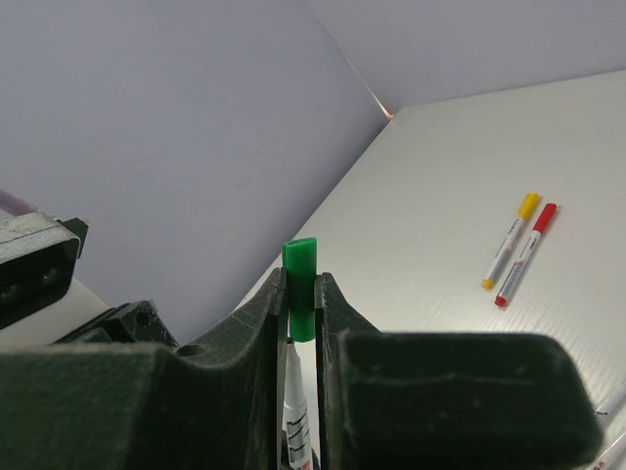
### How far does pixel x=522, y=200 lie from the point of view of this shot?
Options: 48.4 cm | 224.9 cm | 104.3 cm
48.4 cm

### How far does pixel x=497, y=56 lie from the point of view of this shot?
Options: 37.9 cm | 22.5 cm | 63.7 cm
63.7 cm

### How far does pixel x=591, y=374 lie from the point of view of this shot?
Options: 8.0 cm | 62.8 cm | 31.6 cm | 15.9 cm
31.6 cm

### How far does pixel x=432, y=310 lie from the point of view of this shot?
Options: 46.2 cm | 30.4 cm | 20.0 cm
46.2 cm

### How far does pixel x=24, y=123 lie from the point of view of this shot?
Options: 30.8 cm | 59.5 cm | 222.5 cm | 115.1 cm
59.5 cm

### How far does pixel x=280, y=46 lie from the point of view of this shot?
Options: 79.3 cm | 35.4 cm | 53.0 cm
79.3 cm

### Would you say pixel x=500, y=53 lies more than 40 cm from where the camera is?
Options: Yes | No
Yes

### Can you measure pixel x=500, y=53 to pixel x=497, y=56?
0.9 cm.

